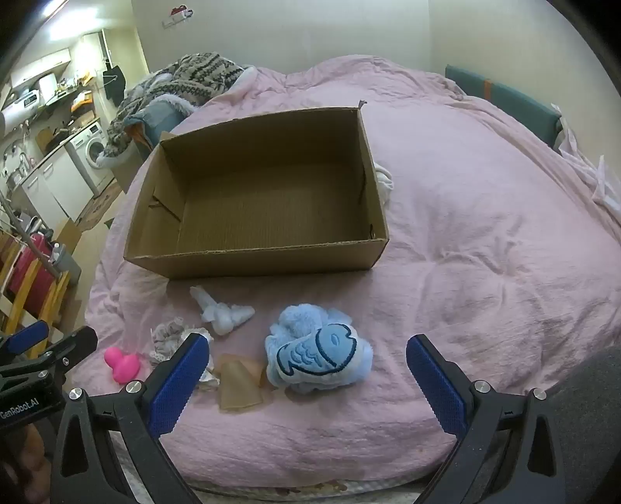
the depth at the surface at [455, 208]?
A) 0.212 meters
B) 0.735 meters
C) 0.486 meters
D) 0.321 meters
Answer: D
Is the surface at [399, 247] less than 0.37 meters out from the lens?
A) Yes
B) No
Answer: A
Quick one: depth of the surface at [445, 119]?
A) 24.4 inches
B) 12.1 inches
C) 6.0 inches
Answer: A
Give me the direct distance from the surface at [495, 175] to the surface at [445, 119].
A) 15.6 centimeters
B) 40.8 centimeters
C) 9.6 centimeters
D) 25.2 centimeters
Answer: B
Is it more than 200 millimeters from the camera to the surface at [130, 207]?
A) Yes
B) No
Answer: A
